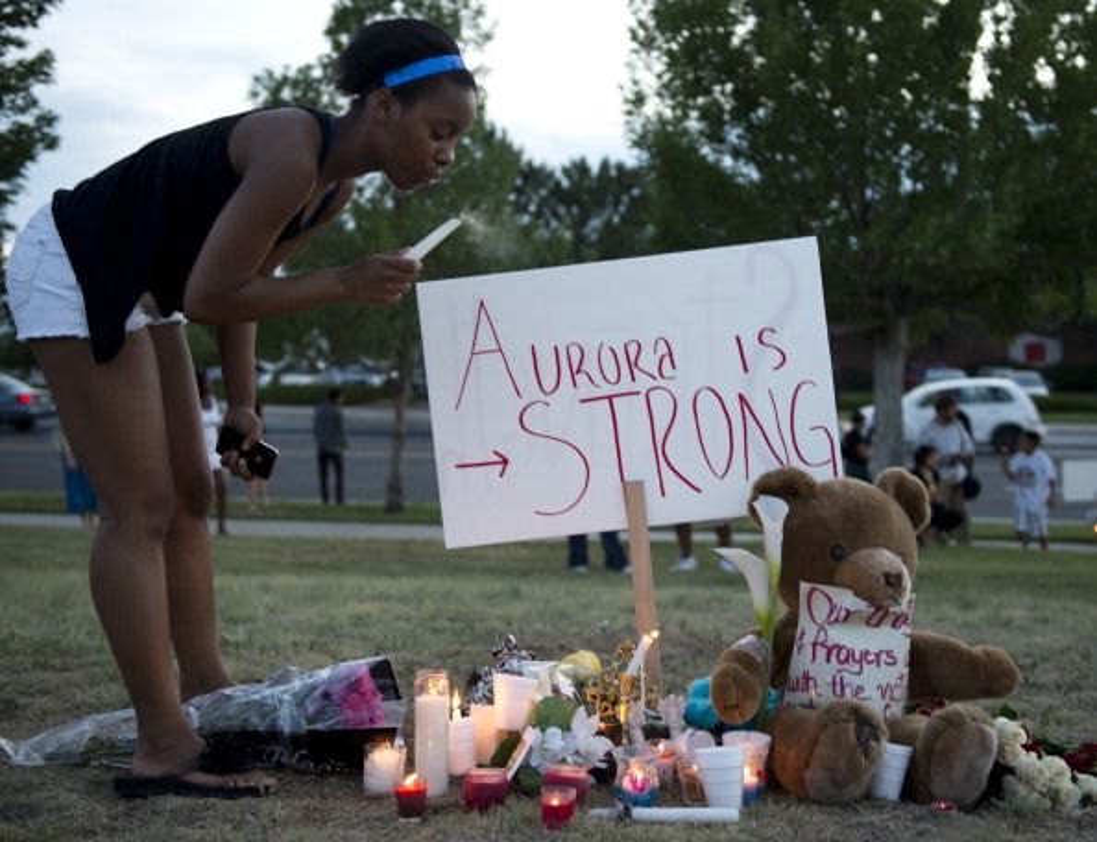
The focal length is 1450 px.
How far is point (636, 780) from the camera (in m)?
3.008
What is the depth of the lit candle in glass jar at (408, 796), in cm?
296.1
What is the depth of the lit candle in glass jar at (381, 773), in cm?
318.2
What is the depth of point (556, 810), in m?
2.840
